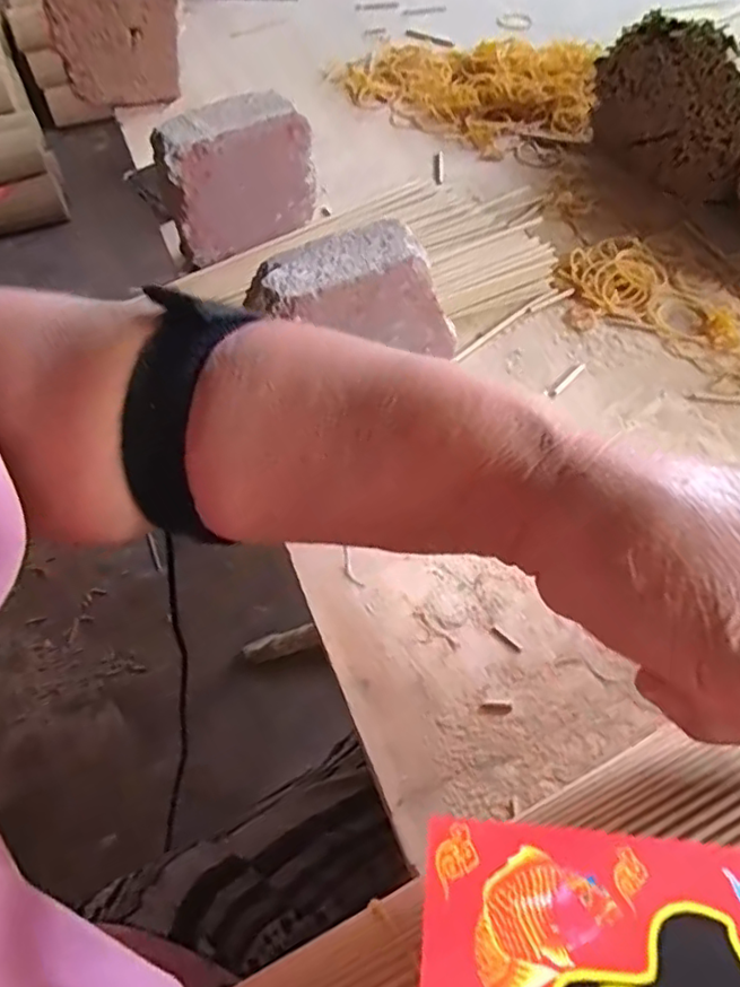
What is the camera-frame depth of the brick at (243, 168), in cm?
51.1
